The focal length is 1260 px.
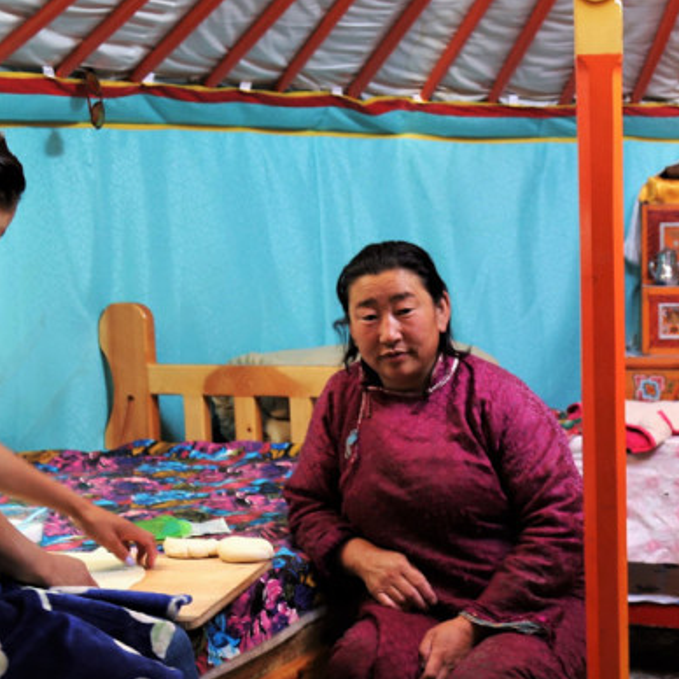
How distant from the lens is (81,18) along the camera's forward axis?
12.5 feet

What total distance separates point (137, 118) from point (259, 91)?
46 centimetres

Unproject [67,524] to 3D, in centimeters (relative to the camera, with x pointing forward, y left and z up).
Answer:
(267, 58, -39)

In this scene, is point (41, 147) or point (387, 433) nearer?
point (387, 433)

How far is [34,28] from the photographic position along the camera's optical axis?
3.70 meters

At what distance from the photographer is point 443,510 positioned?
2408mm

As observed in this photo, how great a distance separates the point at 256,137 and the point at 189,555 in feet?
8.27

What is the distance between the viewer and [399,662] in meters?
2.23

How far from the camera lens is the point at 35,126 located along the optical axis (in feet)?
13.3

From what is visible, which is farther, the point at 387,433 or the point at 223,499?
the point at 223,499

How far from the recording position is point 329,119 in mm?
4592

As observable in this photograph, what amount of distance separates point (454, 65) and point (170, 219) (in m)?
1.15

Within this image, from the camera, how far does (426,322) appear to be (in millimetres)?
2472

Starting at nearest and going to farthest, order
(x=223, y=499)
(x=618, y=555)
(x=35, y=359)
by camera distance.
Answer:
(x=618, y=555) < (x=223, y=499) < (x=35, y=359)

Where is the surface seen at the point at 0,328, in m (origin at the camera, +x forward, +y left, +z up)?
(3.95, 1.05, 0.03)

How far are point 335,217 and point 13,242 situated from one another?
1.20m

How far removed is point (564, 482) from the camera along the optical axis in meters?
2.42

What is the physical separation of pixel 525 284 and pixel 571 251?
0.22 metres

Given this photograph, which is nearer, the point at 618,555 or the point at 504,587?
the point at 618,555

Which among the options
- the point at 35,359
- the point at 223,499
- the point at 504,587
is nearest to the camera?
the point at 504,587

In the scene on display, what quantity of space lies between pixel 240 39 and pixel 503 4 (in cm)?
87

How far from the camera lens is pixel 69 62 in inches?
157

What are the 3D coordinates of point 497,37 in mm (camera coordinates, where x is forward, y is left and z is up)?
(4432, -544, 1029)
